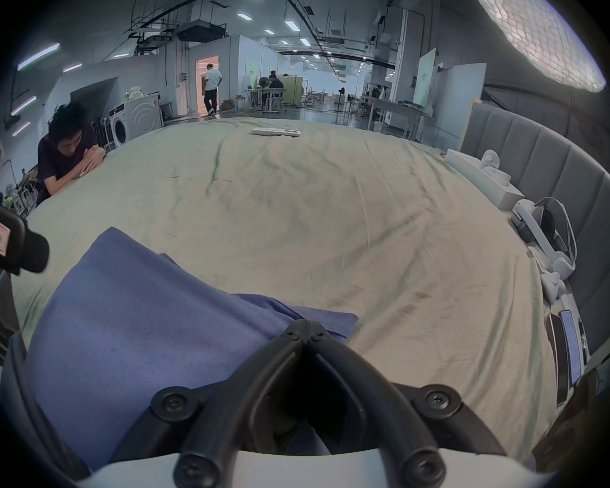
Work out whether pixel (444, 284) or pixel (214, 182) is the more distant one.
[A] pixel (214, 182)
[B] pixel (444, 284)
A
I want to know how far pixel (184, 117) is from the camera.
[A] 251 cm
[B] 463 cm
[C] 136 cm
B
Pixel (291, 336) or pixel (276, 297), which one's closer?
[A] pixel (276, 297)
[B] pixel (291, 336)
B
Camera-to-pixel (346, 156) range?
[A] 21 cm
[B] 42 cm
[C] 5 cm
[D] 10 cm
B
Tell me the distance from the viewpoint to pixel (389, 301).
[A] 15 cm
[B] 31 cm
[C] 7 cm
A
